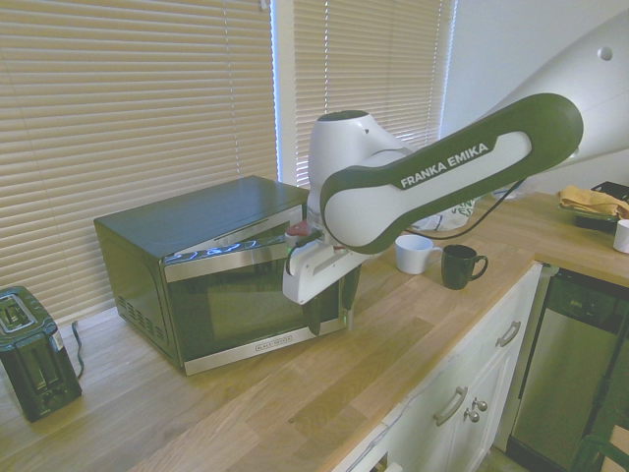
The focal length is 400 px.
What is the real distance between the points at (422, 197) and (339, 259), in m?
0.245
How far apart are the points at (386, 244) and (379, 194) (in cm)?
5.8
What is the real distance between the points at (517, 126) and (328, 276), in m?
0.344
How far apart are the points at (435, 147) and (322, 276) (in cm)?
28.1
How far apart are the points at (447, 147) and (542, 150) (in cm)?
7.4
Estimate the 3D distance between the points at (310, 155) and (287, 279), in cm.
17.5
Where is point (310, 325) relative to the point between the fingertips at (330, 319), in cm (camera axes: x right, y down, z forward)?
-3.5, 0.3, -3.8
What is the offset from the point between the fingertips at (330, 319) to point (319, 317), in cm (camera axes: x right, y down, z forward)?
-2.0, -1.4, -5.3
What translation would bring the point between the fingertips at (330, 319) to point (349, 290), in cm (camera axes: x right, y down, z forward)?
3.3, -4.9, 0.2
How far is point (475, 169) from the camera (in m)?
0.350
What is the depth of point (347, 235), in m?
0.425
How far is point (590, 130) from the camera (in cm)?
32.0
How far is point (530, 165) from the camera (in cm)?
33.1
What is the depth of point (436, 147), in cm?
36.1
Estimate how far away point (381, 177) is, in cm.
39.2
